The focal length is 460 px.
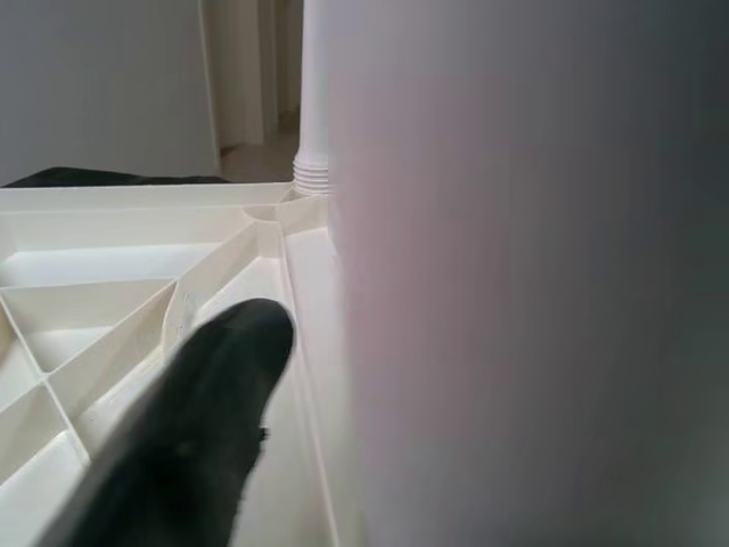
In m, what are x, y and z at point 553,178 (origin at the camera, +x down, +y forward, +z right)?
(-0.022, 0.111, 0.046)

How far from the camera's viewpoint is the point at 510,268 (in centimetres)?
12.2

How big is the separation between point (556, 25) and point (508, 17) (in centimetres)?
1.2

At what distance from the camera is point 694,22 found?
12.5cm

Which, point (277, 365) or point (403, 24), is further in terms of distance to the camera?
point (403, 24)

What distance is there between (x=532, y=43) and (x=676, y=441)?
10.5 cm

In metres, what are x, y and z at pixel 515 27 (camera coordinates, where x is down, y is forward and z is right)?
(-0.057, 0.108, 0.036)

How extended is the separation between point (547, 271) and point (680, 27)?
0.084 metres

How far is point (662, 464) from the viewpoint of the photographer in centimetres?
11.7

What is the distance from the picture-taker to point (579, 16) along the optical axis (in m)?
0.100

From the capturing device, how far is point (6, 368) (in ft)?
0.692

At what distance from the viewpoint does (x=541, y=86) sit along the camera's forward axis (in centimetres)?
11.1

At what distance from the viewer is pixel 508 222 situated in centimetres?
11.9

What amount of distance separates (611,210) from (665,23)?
0.057 m

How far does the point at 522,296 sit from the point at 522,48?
0.203ft

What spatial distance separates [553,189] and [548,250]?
1.5 cm

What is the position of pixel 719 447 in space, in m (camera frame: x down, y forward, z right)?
(0.045, 0.113, 0.088)

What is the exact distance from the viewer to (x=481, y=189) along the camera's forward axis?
0.398 ft

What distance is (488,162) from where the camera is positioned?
0.121 meters
